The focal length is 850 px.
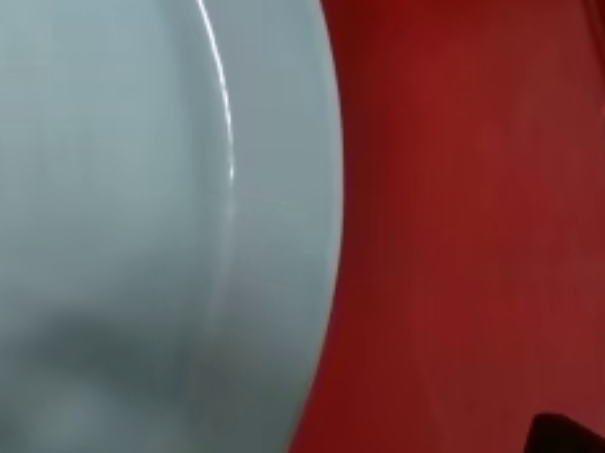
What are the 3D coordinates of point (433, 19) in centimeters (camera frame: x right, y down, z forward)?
(2.1, -3.5, 14.7)

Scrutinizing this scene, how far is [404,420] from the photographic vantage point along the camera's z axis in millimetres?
148

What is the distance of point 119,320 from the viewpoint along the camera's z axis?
131 mm

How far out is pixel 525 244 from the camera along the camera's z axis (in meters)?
0.153

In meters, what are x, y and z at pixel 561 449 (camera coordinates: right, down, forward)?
(0.026, 0.023, 0.095)

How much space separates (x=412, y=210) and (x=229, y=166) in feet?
0.107

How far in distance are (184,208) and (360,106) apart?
34mm

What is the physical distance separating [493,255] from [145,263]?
0.194ft

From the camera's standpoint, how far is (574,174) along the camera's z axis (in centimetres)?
15.5

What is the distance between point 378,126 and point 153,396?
0.057 m

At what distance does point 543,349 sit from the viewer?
15.4cm

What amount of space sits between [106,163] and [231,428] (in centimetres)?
4.5

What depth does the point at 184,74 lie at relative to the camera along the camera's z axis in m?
0.132

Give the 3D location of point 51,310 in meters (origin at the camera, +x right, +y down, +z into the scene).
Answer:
(-0.039, 0.013, 0.128)

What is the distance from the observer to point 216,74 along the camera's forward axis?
5.24 inches

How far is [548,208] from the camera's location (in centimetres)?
15.4

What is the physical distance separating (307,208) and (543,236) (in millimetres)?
43

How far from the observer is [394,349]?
147 mm
